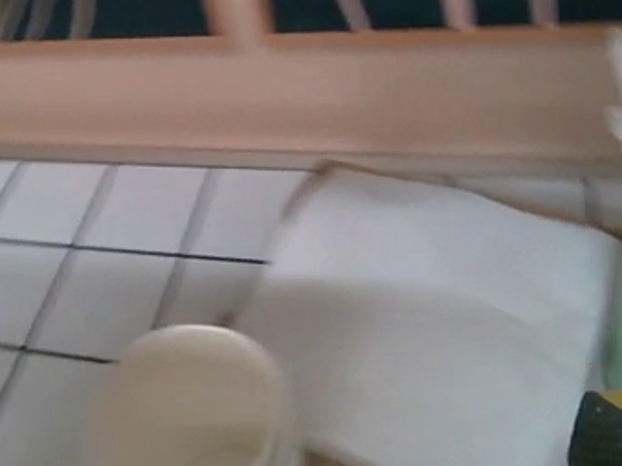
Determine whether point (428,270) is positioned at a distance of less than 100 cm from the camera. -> yes
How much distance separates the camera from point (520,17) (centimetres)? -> It's about 52.2 cm away.
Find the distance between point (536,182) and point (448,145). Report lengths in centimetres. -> Close to 7.6 cm.
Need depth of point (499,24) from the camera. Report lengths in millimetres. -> It's 529 mm away.
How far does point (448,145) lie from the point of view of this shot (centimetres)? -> 62.3 cm.
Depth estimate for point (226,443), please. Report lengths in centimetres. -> It's 41.8 cm away.
